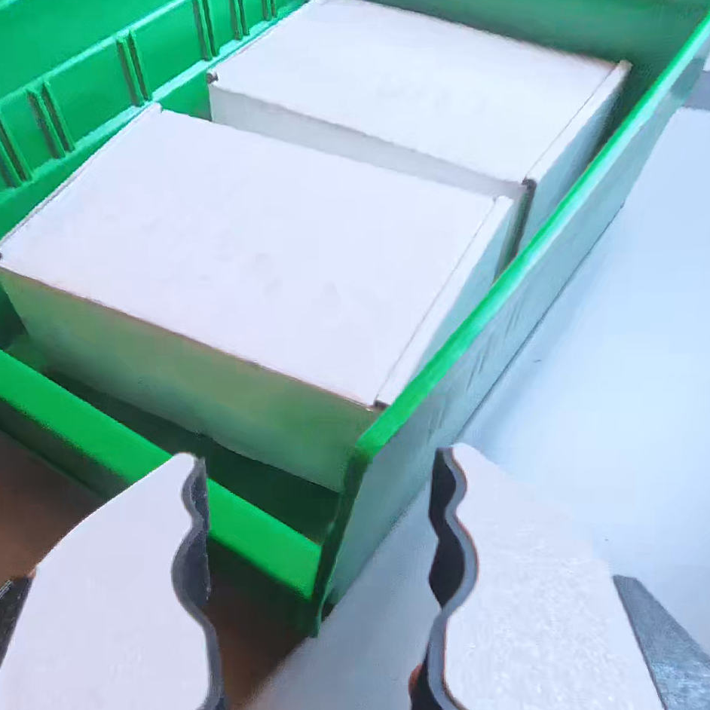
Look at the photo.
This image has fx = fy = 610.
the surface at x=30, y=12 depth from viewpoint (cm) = 24
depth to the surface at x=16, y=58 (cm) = 24
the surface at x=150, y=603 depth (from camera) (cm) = 8
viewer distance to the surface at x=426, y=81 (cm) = 30
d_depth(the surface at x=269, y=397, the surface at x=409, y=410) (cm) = 6
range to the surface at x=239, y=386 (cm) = 20
